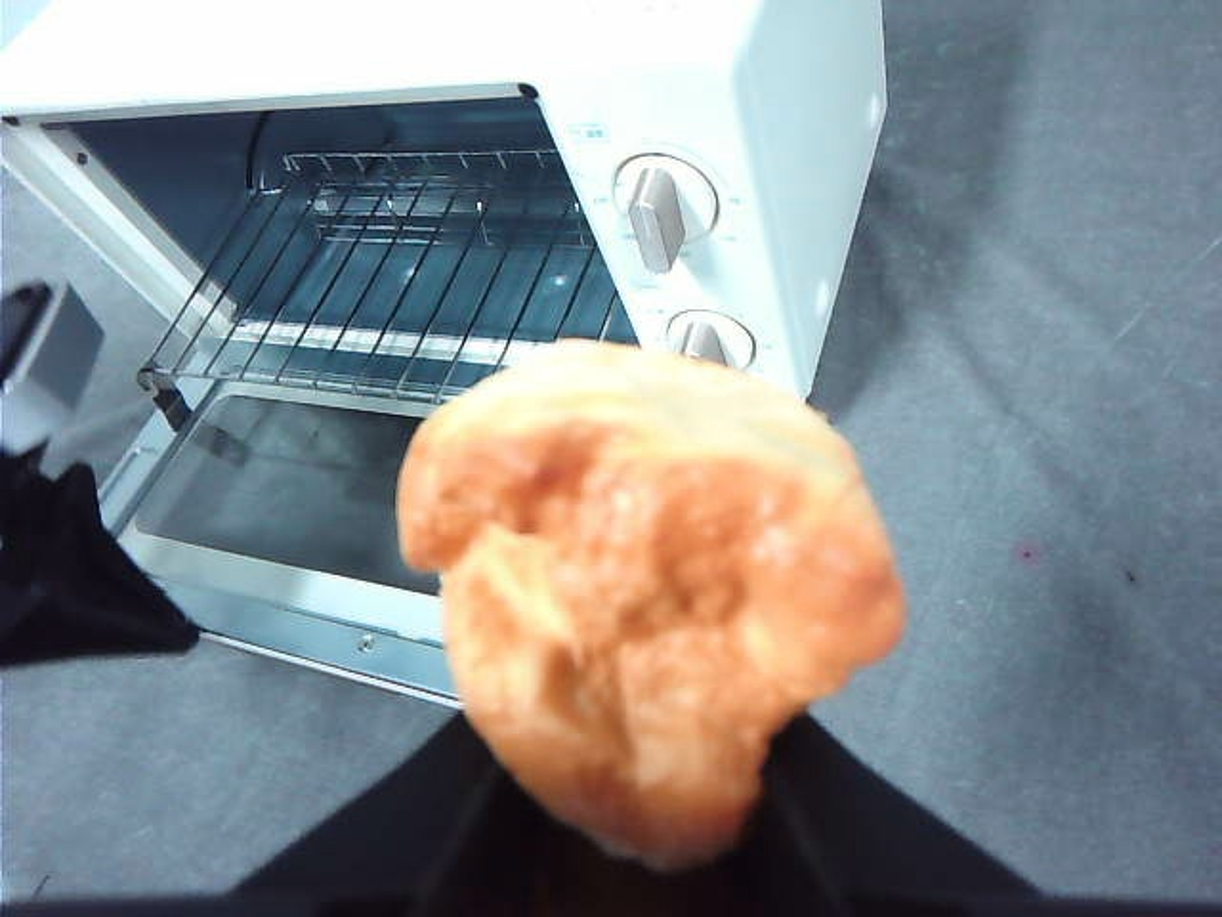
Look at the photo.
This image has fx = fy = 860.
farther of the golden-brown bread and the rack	the rack
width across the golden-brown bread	4.4 cm
